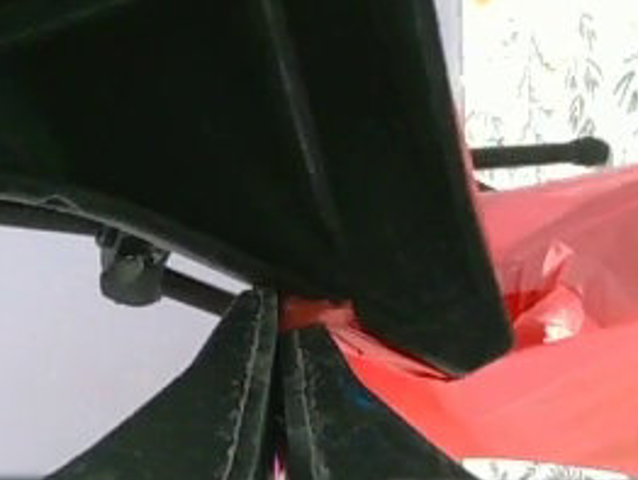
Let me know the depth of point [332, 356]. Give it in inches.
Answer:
approx. 4 inches
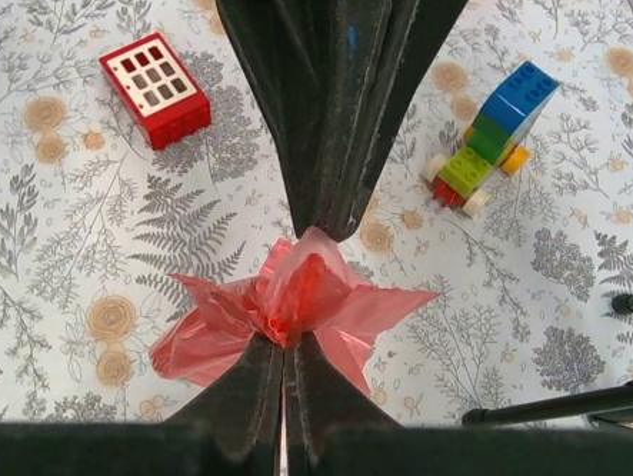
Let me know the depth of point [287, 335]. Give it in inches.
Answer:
approx. 5 inches
